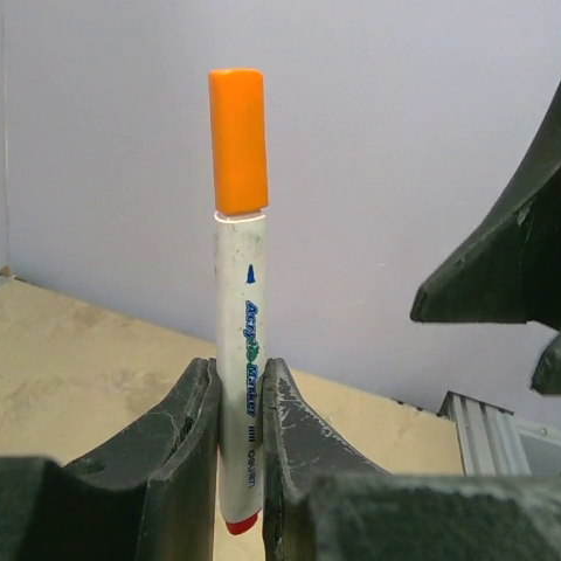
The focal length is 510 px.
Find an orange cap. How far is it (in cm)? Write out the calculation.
Location: (236, 82)
Endpoints: (235, 69), (243, 213)
Apparent size = √((243 − 235)² + (213 − 69)²) = 144 px
True size ≈ 3.0 cm
Depth = focal length × true size / apparent size = 510 × 3.0 / 144 = 10.6 cm
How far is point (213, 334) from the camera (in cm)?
79.3
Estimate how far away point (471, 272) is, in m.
0.171
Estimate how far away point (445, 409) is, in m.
0.758
